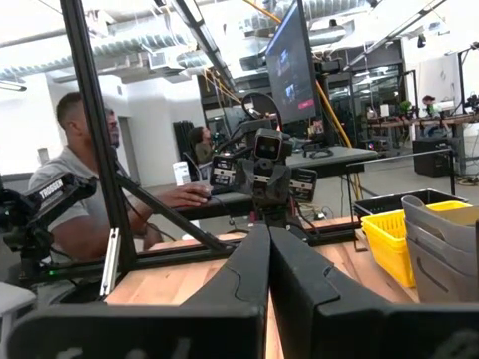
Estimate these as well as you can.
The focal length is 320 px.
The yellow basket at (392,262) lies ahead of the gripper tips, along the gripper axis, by 10 inches.
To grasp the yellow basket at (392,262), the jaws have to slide right.
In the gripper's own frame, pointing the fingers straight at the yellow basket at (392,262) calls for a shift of 7 inches to the right and 8 inches down.
